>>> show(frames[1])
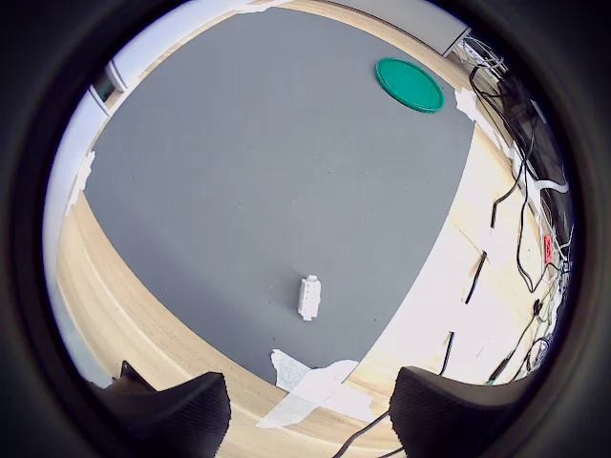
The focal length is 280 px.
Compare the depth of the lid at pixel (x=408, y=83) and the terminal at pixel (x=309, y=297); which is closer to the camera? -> Closer: the terminal
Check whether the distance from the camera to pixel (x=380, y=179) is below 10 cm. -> no
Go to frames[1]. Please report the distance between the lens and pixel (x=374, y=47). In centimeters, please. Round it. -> I'd say 23 cm.
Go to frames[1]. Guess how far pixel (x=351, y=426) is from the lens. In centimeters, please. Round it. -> The camera is 19 cm from pixel (x=351, y=426).
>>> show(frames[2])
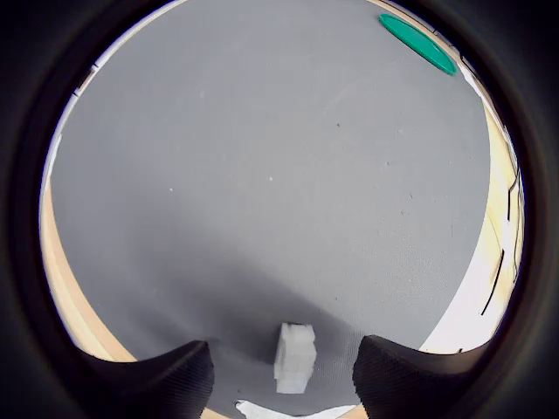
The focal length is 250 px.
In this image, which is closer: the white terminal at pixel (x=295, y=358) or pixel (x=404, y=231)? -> The white terminal at pixel (x=295, y=358), by the look of it.
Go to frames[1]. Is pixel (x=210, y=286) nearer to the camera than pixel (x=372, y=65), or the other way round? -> Pixel (x=210, y=286), it seems.
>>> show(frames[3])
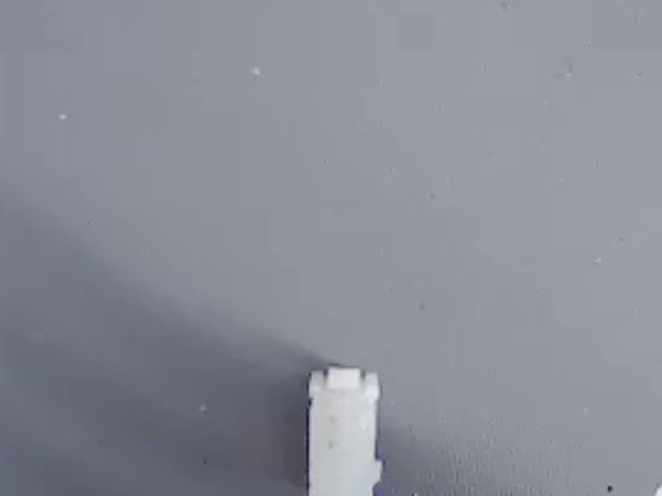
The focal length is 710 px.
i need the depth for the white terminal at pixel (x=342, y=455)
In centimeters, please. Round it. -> 10 cm from the camera.
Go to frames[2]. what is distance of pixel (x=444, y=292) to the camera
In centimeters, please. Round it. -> Maybe 9 cm.
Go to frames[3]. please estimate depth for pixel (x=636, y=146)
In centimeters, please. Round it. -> 12 cm.
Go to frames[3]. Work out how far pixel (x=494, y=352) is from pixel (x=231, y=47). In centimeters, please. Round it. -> It's about 7 cm.
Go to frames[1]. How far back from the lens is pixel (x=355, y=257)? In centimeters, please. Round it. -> Roughly 20 cm.
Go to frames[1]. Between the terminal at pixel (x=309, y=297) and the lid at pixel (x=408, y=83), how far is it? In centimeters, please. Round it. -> They're about 24 cm apart.
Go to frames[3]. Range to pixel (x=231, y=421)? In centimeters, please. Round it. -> That's 13 cm.
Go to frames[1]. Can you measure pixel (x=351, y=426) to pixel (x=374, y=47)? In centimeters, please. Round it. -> 43 cm
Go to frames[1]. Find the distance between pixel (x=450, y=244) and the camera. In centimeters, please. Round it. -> It's about 21 cm away.
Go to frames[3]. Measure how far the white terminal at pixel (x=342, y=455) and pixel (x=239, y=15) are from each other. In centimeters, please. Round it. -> Around 8 cm.
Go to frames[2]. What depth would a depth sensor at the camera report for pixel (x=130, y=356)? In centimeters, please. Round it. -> Estimated at 9 cm.
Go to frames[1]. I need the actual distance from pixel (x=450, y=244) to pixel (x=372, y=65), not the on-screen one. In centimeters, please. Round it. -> The distance is about 21 cm.
